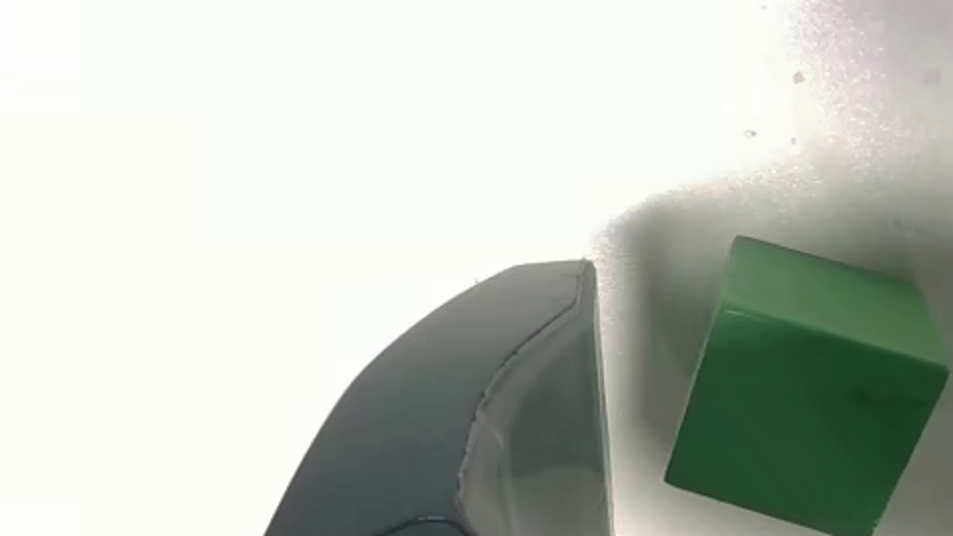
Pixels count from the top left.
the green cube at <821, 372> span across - 3.9 cm
